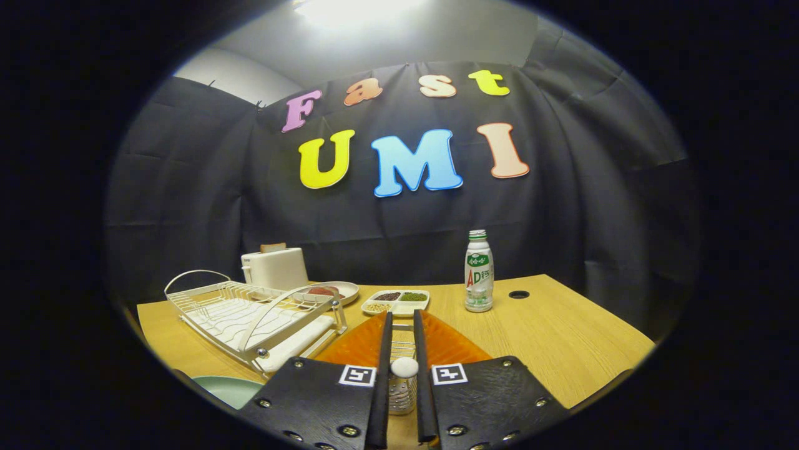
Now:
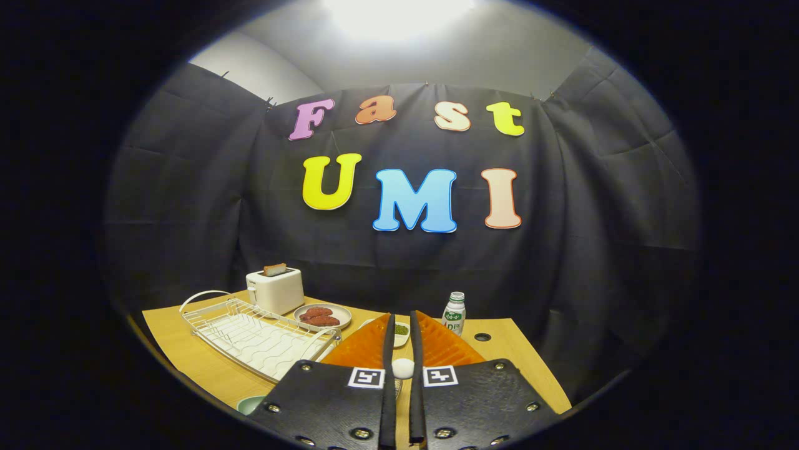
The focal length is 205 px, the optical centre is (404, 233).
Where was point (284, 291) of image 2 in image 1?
[283, 270]
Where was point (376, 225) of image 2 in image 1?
[377, 192]
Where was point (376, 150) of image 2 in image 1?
[368, 125]
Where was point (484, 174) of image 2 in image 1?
[480, 129]
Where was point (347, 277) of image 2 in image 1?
[354, 254]
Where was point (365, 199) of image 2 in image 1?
[363, 170]
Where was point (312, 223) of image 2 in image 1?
[312, 204]
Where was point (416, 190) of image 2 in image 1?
[413, 151]
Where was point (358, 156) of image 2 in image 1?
[351, 131]
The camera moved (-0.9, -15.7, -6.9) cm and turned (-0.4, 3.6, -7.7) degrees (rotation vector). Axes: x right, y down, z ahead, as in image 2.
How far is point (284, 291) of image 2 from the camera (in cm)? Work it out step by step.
In image 1: (283, 270)
Lens distortion: too large to triangulate
Depth: about 57.7 cm
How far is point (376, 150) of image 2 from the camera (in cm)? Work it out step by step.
In image 1: (368, 125)
Lens distortion: too large to triangulate
Depth: about 81.8 cm
